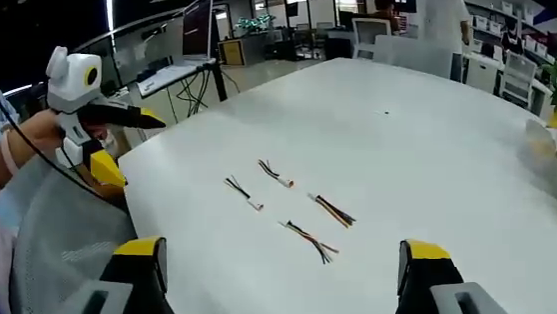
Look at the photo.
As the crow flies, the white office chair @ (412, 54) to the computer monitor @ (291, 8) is 4542 mm.
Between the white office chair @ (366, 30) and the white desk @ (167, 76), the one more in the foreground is the white desk.
